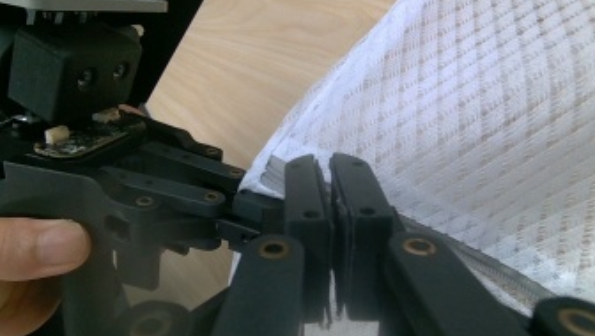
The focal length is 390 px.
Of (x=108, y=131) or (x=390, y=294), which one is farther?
(x=108, y=131)

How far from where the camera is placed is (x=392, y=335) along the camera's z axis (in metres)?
0.07

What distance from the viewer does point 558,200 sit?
0.13 metres

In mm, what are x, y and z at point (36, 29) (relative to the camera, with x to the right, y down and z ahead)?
(-87, -46, 124)

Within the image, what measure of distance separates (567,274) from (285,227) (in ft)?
0.35

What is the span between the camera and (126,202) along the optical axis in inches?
4.55

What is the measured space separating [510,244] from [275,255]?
4.13 inches

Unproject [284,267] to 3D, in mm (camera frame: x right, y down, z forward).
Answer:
(-2, 16, 63)

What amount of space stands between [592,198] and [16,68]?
0.19m

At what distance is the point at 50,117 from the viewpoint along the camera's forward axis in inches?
5.07

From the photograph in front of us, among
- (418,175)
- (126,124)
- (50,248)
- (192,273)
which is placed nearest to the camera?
(50,248)

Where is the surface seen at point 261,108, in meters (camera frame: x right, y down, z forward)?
(-0.025, -0.041, 0.268)

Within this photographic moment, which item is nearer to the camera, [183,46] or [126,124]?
[126,124]

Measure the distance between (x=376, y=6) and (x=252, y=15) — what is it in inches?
5.05

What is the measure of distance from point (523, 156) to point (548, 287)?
1.69 inches

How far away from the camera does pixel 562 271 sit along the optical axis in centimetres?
12.6

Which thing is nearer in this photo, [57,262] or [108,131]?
[57,262]

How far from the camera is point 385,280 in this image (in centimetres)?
7.3

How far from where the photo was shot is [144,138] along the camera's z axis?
0.541 ft

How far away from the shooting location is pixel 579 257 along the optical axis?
0.12 m

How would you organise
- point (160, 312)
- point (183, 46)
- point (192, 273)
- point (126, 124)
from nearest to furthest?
point (160, 312), point (126, 124), point (192, 273), point (183, 46)

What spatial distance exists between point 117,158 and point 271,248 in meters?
0.10

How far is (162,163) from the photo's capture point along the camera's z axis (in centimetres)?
15.4
